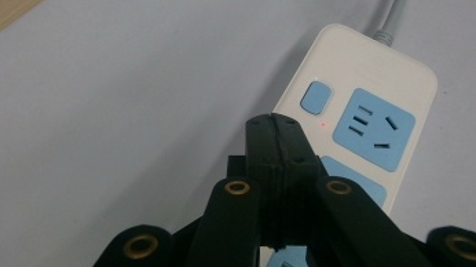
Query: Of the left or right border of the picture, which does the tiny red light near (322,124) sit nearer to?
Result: right
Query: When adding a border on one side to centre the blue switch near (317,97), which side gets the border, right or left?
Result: right
